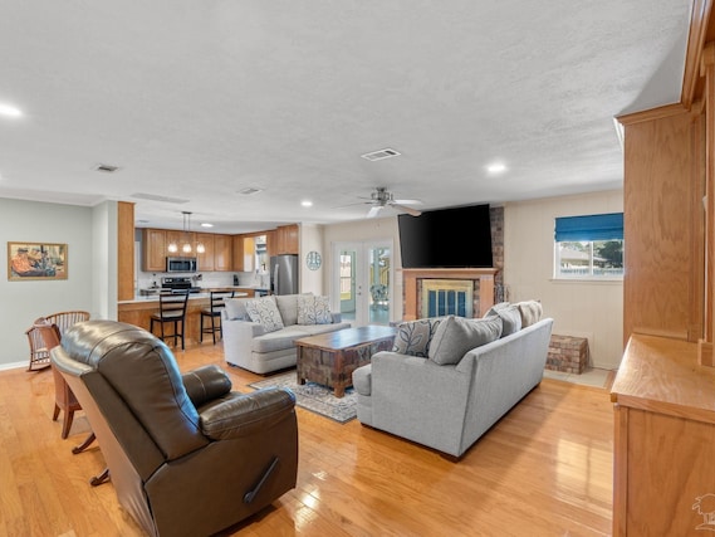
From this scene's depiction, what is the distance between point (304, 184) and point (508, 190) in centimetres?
266

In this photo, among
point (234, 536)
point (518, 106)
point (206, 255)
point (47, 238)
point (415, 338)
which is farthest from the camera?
point (206, 255)

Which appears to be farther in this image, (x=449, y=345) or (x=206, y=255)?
(x=206, y=255)

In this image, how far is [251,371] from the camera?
4707mm

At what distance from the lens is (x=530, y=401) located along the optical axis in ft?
12.2

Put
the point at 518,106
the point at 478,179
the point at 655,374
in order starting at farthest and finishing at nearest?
the point at 478,179
the point at 518,106
the point at 655,374

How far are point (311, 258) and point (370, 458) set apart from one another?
19.8 feet

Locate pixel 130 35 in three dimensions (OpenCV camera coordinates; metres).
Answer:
(-0.97, -0.99, 1.56)

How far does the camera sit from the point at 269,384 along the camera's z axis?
4.26 metres

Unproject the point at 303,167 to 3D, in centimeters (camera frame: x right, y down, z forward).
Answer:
(-54, -101, 366)

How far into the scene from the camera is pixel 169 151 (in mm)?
3112

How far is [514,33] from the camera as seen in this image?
156 cm

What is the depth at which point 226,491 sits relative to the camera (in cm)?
181

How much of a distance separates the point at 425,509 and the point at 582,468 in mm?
1233

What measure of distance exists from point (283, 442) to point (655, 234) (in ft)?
8.50

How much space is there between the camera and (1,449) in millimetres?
2784

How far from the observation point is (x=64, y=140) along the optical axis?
9.25ft

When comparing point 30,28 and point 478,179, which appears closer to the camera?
point 30,28

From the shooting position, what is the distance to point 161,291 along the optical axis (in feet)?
28.4

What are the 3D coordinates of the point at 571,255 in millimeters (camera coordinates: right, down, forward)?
(3118, -183, 5281)

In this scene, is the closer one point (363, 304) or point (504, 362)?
point (504, 362)

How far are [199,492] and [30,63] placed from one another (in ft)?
7.22

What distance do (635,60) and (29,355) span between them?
729cm
